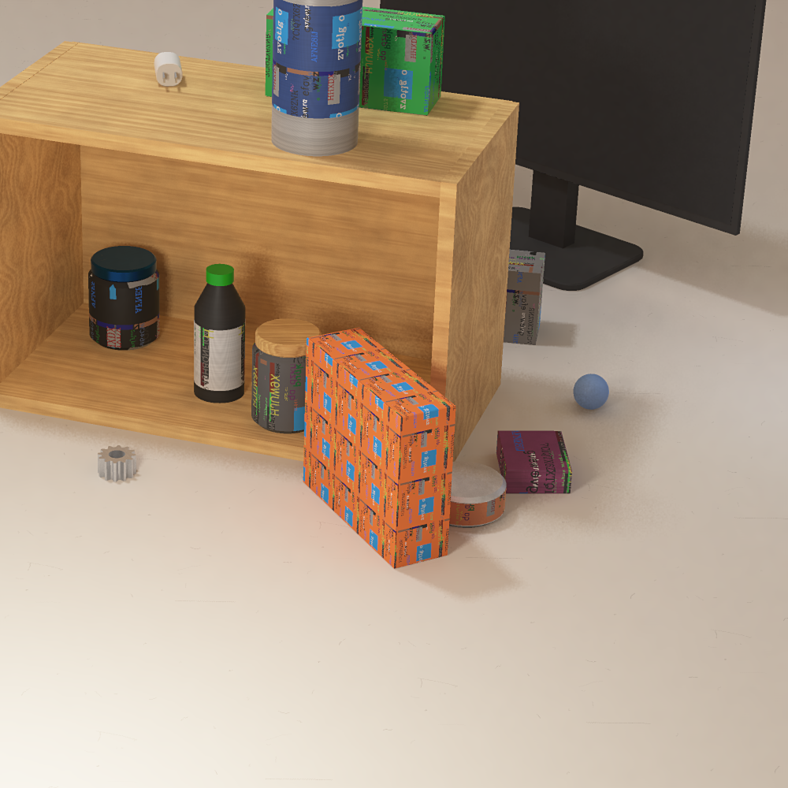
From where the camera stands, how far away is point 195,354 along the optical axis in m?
2.551

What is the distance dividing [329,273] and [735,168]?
1.661ft

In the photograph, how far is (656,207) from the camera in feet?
9.421

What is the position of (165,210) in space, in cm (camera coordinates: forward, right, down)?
(269.5, -26.2, -21.0)

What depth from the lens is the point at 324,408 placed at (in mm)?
2362

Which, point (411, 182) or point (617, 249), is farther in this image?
point (617, 249)

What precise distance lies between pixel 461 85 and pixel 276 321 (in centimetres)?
63.3

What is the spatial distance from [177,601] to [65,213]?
2.083 feet

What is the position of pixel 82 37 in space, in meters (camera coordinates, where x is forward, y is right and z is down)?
(3.717, -0.493, -0.564)

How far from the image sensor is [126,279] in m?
2.627

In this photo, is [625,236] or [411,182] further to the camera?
[625,236]

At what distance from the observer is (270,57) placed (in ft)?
8.143

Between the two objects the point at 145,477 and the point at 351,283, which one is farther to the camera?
the point at 351,283

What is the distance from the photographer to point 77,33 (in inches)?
147.00

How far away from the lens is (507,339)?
276.3cm

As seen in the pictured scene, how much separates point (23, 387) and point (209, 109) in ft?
1.242

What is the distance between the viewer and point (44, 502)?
2383 millimetres
